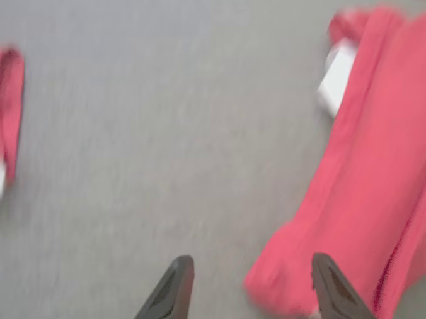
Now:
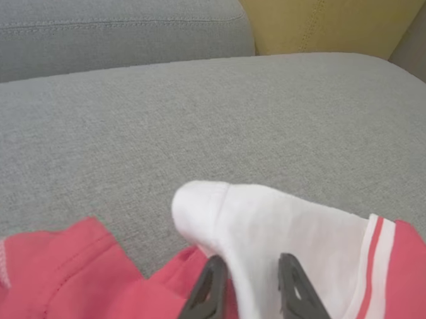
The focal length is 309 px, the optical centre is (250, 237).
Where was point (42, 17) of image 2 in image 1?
out of view
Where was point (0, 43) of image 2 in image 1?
out of view
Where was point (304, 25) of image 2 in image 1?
out of view
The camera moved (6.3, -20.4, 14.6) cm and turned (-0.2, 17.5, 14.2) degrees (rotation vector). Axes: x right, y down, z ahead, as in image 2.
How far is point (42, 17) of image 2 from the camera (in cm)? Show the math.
Same point in image 1: out of view, so can't triangulate
Estimated depth: about 35.7 cm
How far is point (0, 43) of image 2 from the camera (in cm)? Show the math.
Same point in image 1: out of view, so can't triangulate
Estimated depth: about 33.9 cm
